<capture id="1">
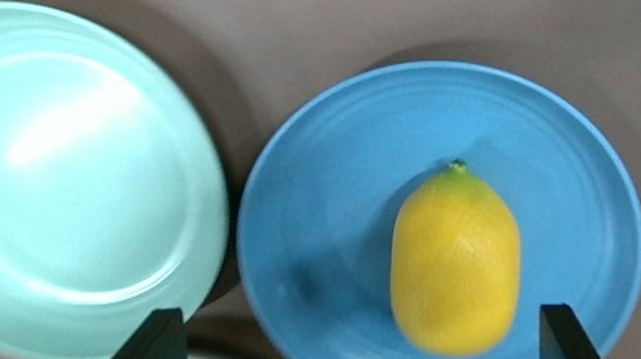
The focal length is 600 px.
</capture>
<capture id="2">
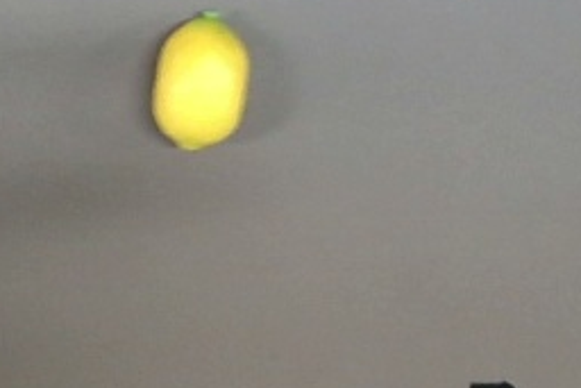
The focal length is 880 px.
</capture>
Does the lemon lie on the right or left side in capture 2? left
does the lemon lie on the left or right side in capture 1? right
